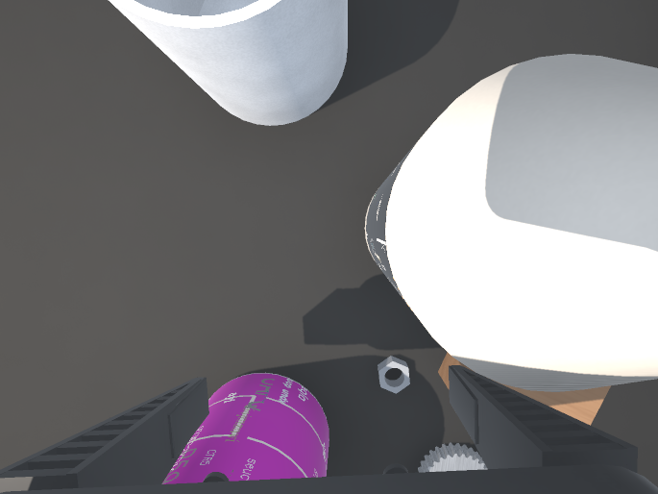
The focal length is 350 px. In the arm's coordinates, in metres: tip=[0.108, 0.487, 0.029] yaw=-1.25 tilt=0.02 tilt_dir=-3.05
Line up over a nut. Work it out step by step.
Nut: at (397, 382)
Where the gripper would land: (334, 337)
Gap right in the picture ≈ 0.034 m
Gap up in the picture ≈ -0.026 m
Picture right, in the arm's axes = (cos(yaw), sin(yaw)) = (cos(-1.25), sin(-1.25)) = (0.315, -0.949)
Picture up, in the arm's axes = (-sin(yaw), cos(yaw)) = (0.949, 0.315)
Move = gap right * picture right + gap up * picture up = 0.034 * (0.315, -0.949) + (-0.026) * (0.949, 0.315) = (-0.014, -0.040) m
Target = tip + move = (0.108, 0.487) + (-0.014, -0.040) = (0.094, 0.447) m
Distance to move = sqrt((-0.014)^2 + (-0.040)^2) = 0.042 m
Already lined up (within 0.02 m)? 0.042 >= 0.02, so no
